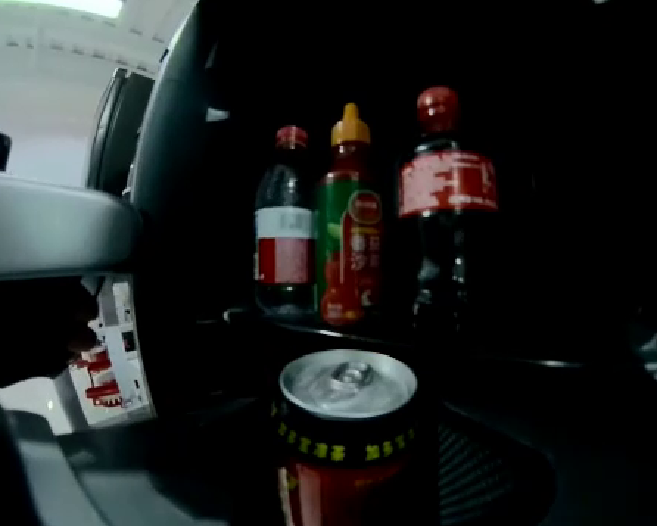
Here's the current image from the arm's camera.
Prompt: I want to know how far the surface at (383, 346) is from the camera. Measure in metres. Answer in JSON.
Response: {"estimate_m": 0.111}

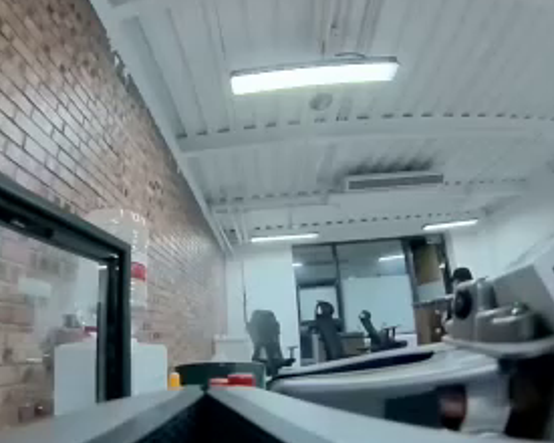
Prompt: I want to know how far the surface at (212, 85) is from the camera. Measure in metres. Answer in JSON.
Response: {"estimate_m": 2.524}

